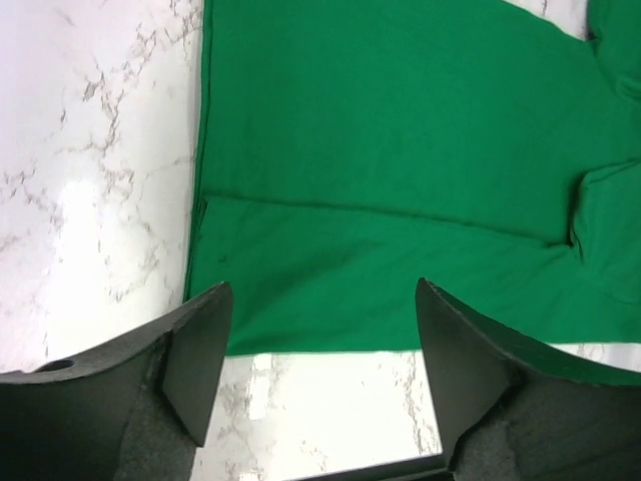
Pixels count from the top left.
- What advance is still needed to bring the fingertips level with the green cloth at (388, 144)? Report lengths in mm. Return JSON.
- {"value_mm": 182}
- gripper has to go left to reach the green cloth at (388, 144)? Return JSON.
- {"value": false}
